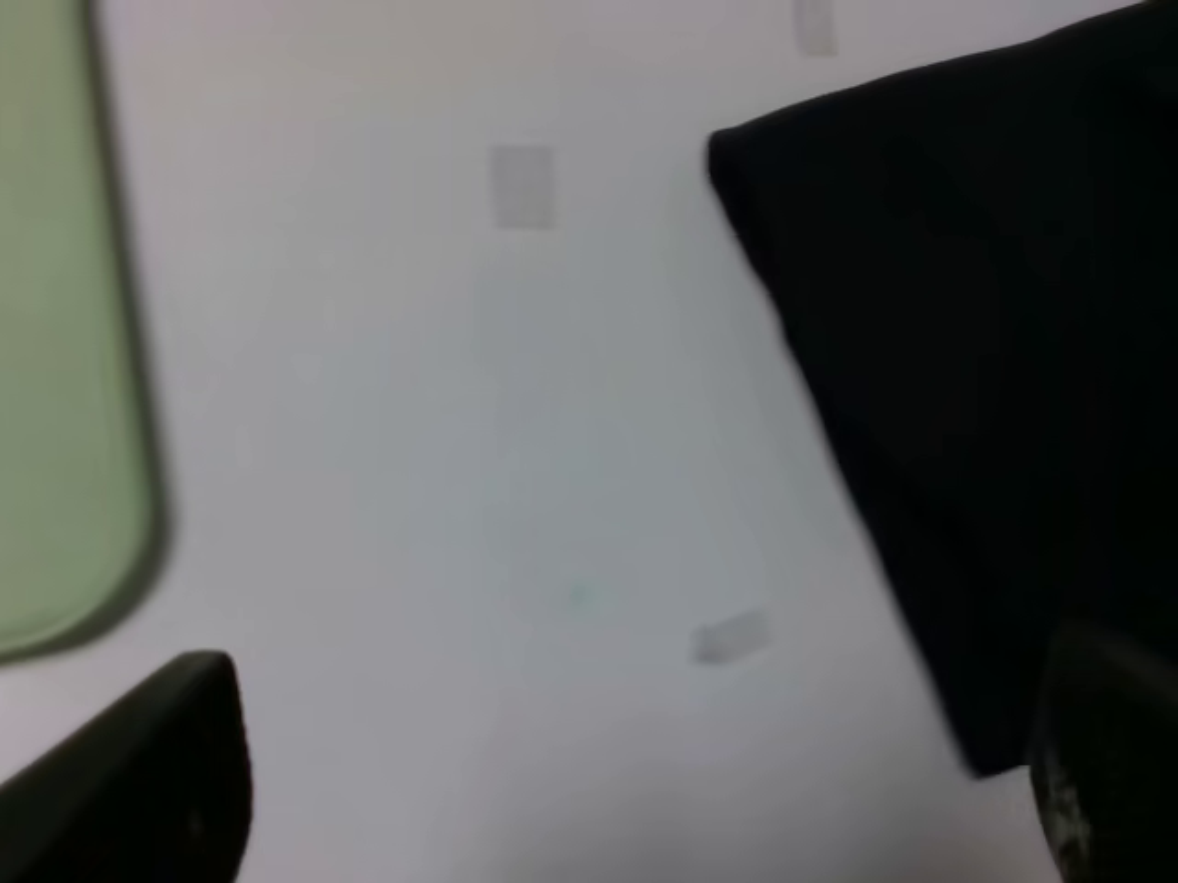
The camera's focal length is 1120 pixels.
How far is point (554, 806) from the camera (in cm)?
32.5
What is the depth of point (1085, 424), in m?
0.391
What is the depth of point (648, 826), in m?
0.331
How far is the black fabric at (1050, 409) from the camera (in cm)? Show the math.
Real size ≈ 20.9 cm
Edge pixels: (936, 67), (1124, 631)
Apparent size = √((1124 − 936)² + (631 − 67)²) = 595 px
Depth = focal length × real size / apparent size = 1120 × 20.9 / 595 = 39.3 cm
